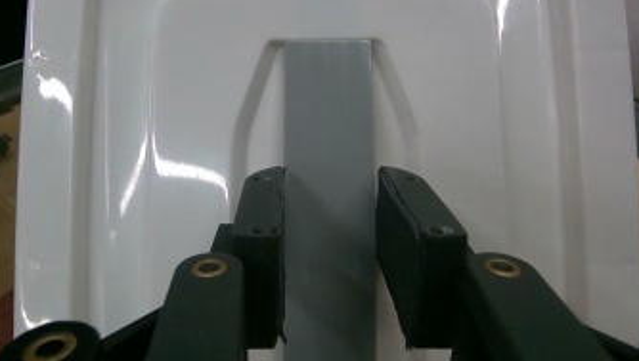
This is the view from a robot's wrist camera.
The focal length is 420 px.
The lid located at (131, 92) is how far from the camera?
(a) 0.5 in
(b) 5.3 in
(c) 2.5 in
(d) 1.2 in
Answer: (b) 5.3 in
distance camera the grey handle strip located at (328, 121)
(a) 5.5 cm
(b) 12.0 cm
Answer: (b) 12.0 cm
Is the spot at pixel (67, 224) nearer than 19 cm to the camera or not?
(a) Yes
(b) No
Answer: (a) Yes
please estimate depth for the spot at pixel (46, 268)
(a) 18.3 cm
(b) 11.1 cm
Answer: (b) 11.1 cm
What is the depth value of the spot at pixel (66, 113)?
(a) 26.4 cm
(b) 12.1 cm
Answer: (b) 12.1 cm
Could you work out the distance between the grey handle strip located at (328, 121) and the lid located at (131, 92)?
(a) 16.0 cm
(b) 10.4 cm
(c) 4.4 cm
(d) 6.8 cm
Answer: (d) 6.8 cm
